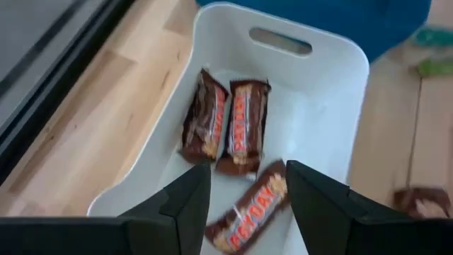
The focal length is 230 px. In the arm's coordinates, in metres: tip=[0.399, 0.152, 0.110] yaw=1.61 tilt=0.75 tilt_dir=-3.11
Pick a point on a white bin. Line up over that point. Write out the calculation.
White bin: at (316, 80)
Going straight down, the gripper lands at: (241, 194)
Error right in the picture: about 0.074 m
Error up in the picture: about 0.102 m
Picture right, in the arm's axes = (cos(yaw), sin(yaw)) = (cos(1.61), sin(1.61)) = (-0.039, 0.999)
Picture up, in the arm's axes = (-sin(yaw), cos(yaw)) = (-0.999, -0.039)
Move = error right * picture right + error up * picture up = 0.074 * (-0.039, 0.999) + 0.102 * (-0.999, -0.039) = (-0.105, 0.070) m
Target = tip + move = (0.399, 0.152) + (-0.105, 0.070) = (0.294, 0.222) m
Length of the move = sqrt((-0.105)^2 + 0.070^2) = 0.126 m
Lined up already (within 0.02 m)? 0.126 >= 0.02, so no
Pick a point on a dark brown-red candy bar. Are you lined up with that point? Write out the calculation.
Dark brown-red candy bar: at (233, 233)
Going straight down, the gripper lands at: (241, 194)
Error right in the picture: about -0.006 m
Error up in the picture: about -0.030 m
Picture right, in the arm's axes = (cos(yaw), sin(yaw)) = (cos(1.61), sin(1.61)) = (-0.039, 0.999)
Picture up, in the arm's axes = (-sin(yaw), cos(yaw)) = (-0.999, -0.039)
Move = error right * picture right + error up * picture up = -0.006 * (-0.039, 0.999) + (-0.030) * (-0.999, -0.039) = (0.030, -0.005) m
Target = tip + move = (0.399, 0.152) + (0.030, -0.005) = (0.429, 0.147) m
Length of the move = sqrt(0.030^2 + (-0.005)^2) = 0.030 m
Lined up (within 0.02 m)? 0.030 >= 0.02, so no
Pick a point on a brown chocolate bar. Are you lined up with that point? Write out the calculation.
Brown chocolate bar: at (238, 163)
Going straight down, the gripper lands at: (241, 194)
Error right in the picture: about -0.002 m
Error up in the picture: about 0.026 m
Picture right, in the arm's axes = (cos(yaw), sin(yaw)) = (cos(1.61), sin(1.61)) = (-0.039, 0.999)
Picture up, in the arm's axes = (-sin(yaw), cos(yaw)) = (-0.999, -0.039)
Move = error right * picture right + error up * picture up = -0.002 * (-0.039, 0.999) + 0.026 * (-0.999, -0.039) = (-0.026, -0.003) m
Target = tip + move = (0.399, 0.152) + (-0.026, -0.003) = (0.373, 0.149) m
Length of the move = sqrt((-0.026)^2 + (-0.003)^2) = 0.026 m
Lined up (within 0.02 m)? 0.026 >= 0.02, so no
